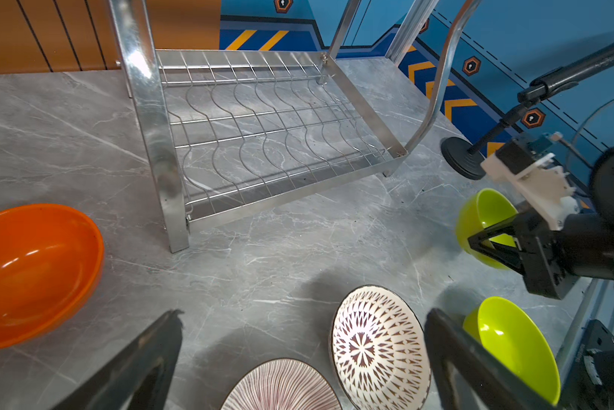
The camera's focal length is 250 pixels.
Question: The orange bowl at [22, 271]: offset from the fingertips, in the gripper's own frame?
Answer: Left 25.6 centimeters, then down 8.4 centimeters, then forward 10.7 centimeters.

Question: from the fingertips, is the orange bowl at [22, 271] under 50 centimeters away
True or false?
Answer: True.

